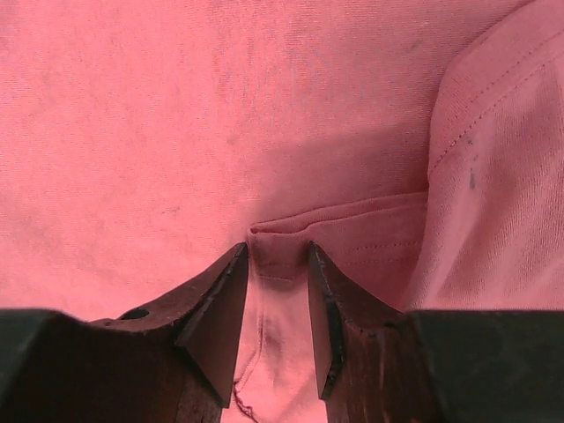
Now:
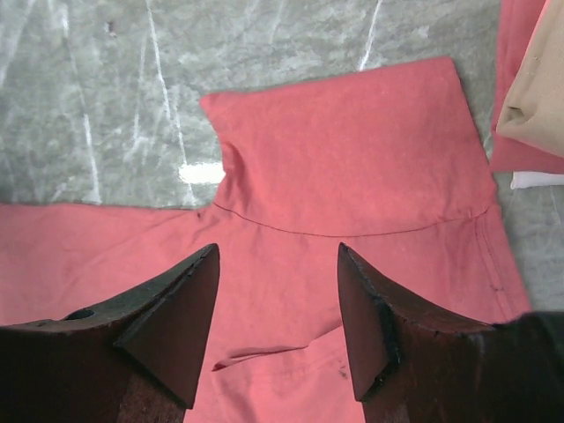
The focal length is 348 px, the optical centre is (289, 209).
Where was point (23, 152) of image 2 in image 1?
out of view
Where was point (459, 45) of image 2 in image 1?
out of view
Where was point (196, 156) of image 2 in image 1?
out of view
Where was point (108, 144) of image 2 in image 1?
out of view
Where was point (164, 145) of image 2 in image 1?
out of view
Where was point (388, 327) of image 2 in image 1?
on the gripper
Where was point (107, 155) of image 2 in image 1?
out of view
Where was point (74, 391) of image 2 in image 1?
on the gripper
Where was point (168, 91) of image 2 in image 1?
out of view
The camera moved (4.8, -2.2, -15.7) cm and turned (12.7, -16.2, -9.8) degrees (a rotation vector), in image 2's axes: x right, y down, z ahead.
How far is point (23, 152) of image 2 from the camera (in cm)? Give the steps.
Match in image 1: out of view, so can't triangulate
Estimated depth ≈ 37.7 cm
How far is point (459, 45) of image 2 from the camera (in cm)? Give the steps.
Match in image 1: out of view, so can't triangulate
Estimated depth ≈ 23.5 cm
